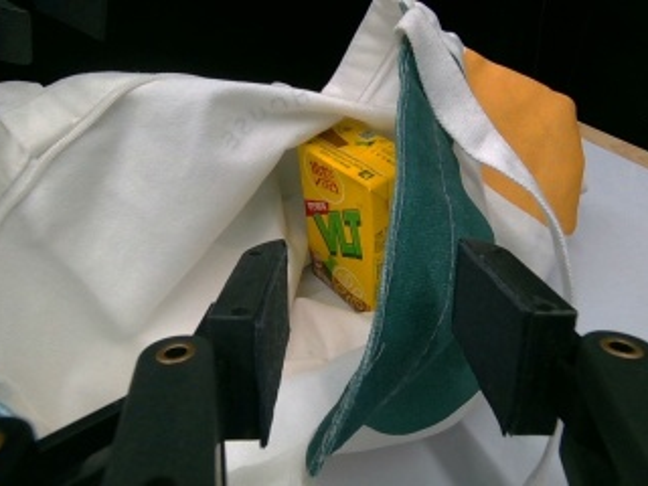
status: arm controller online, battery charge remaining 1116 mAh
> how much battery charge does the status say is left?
the status says 1116 mAh of charge is left.
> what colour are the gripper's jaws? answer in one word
black
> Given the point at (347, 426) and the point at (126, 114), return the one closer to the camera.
the point at (347, 426)
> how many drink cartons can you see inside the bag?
there is one carton in the bag.
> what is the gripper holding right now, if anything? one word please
nothing
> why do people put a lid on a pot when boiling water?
a lid traps the heat so the water boils faster.
